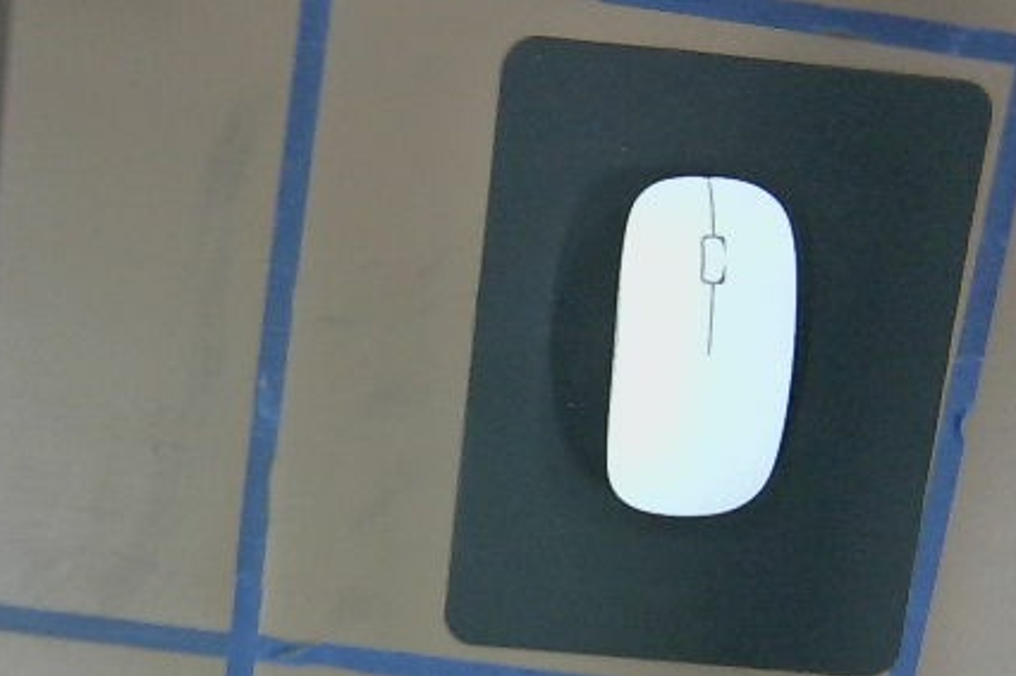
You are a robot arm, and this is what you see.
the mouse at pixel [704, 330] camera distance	14.1in
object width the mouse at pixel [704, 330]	2.3in
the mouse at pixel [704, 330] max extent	4.4in
